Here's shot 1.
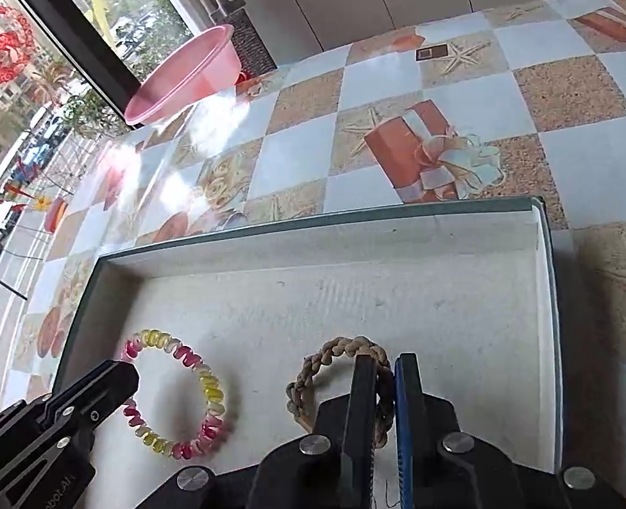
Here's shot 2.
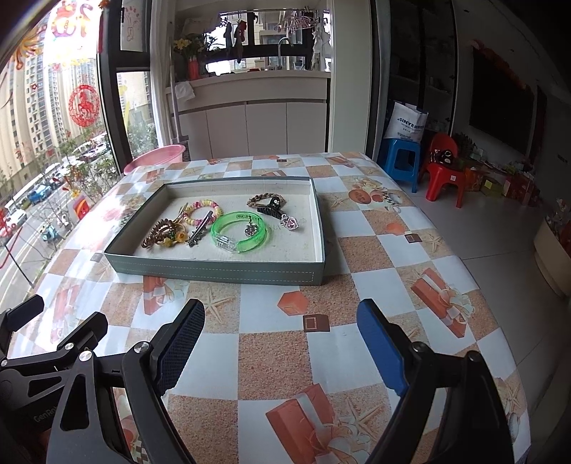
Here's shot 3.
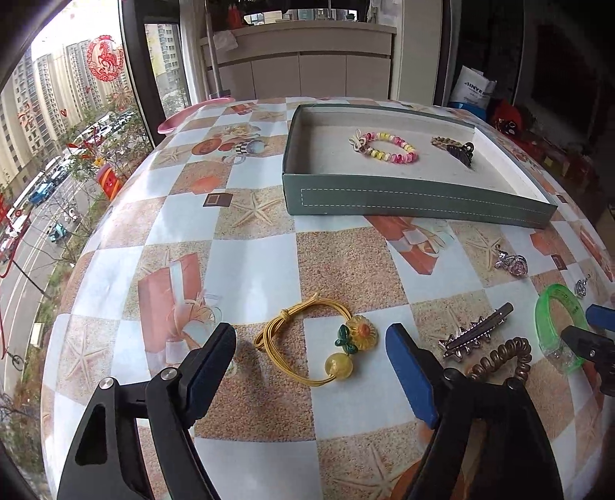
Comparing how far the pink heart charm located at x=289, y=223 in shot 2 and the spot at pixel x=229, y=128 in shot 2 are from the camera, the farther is the spot at pixel x=229, y=128 in shot 2.
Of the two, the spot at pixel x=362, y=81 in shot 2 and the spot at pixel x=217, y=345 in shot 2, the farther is the spot at pixel x=362, y=81 in shot 2.
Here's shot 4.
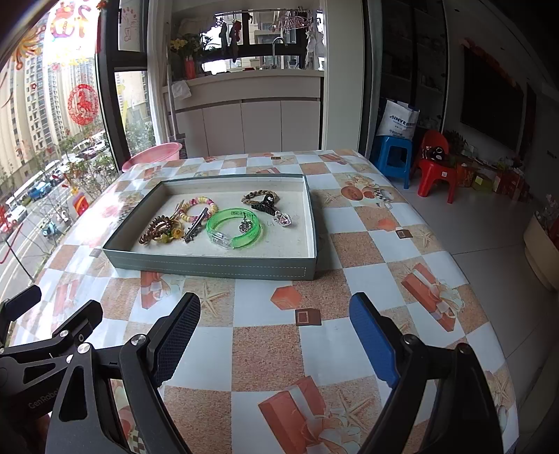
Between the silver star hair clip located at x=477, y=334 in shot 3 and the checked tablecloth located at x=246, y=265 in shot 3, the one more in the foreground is the silver star hair clip.
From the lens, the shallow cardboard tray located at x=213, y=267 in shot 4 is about 23.1 cm away.
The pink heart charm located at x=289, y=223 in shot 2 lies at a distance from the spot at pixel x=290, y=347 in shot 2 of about 17.3 cm.
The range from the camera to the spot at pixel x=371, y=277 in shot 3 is 14.5 cm.
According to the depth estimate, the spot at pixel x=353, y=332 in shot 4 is 18.6 cm from the camera.
